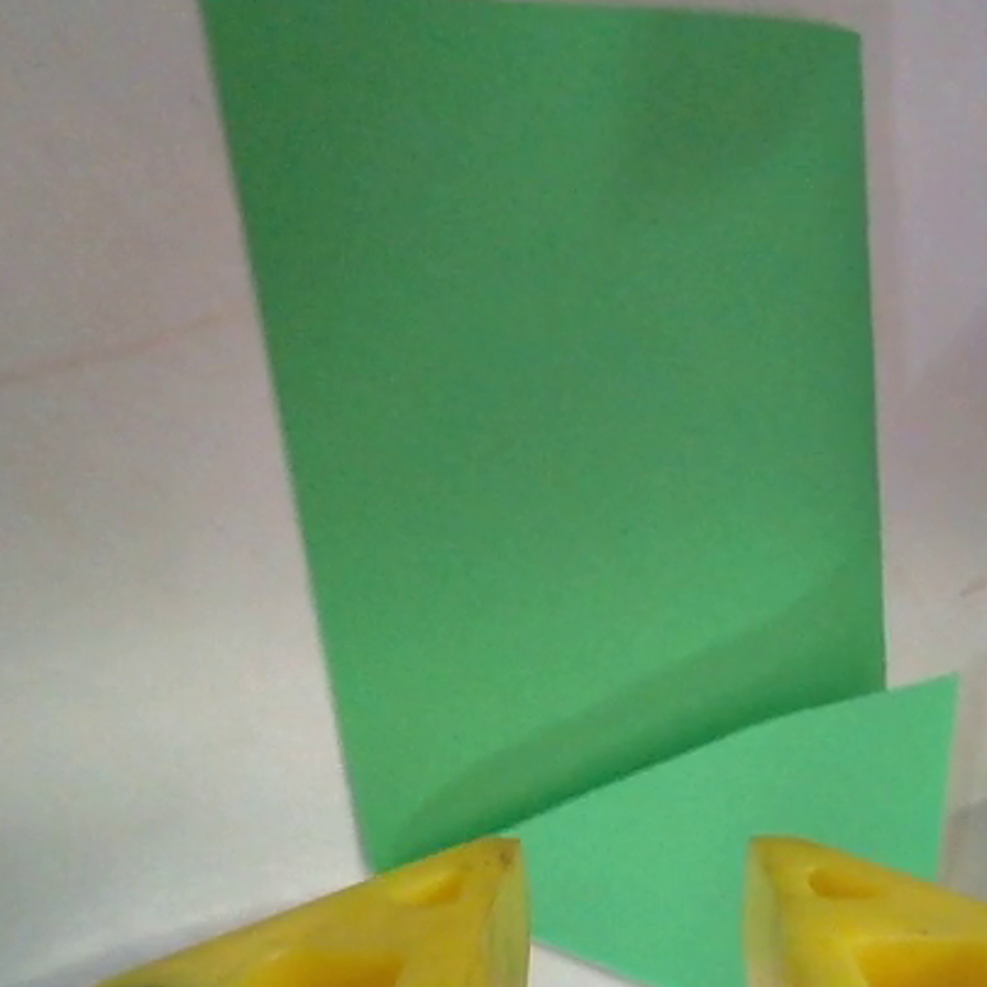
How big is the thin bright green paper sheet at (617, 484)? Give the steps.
Actual span ≈ 10.6 cm
Edges: (525, 3), (670, 756)
Apparent span = sqrt((670 - 525)^2 + (756 - 3)^2) = 767 px
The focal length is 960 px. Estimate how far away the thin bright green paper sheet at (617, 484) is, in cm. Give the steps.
Depth = focal length * actual span / apparent span = 960 * 10.6 / 767 = 13.3 cm
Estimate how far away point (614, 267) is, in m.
0.130
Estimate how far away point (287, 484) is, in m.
0.106
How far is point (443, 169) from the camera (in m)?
0.113
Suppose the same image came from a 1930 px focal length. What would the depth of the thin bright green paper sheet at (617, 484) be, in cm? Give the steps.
Depth = focal length * actual span / apparent span = 1930 * 10.6 / 767 = 26.7 cm
